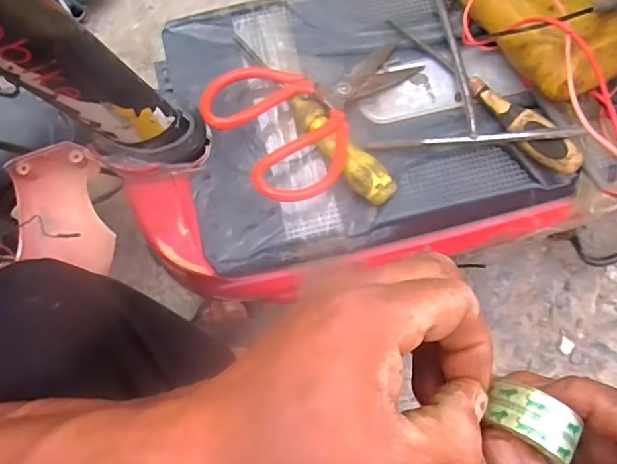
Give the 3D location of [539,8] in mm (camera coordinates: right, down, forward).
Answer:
(192, -186, 421)

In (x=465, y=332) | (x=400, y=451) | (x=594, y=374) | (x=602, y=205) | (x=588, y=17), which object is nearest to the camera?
(x=400, y=451)

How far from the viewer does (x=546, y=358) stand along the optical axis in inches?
29.75

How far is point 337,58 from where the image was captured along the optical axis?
1.560 feet

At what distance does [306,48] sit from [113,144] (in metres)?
0.20

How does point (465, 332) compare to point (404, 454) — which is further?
point (465, 332)

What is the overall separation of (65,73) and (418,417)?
279 millimetres

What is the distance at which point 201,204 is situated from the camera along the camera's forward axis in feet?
1.46

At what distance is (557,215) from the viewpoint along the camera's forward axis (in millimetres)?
471

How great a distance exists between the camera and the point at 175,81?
1.546ft

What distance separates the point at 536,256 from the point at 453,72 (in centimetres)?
42.9

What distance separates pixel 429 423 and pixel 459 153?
0.997 feet

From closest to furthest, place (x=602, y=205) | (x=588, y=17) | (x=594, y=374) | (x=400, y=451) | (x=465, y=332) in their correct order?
1. (x=400, y=451)
2. (x=465, y=332)
3. (x=588, y=17)
4. (x=602, y=205)
5. (x=594, y=374)

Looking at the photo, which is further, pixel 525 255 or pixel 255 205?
pixel 525 255

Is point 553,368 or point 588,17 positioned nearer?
point 588,17

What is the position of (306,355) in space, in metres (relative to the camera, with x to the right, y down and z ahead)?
(-0.001, 0.045, 0.186)

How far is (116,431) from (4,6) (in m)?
0.21

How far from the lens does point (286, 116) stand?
46.0 cm

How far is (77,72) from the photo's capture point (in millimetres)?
309

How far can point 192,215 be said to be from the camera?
43.9cm

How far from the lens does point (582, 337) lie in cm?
77.3

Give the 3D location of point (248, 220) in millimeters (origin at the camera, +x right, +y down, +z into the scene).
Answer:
(-52, -10, 443)
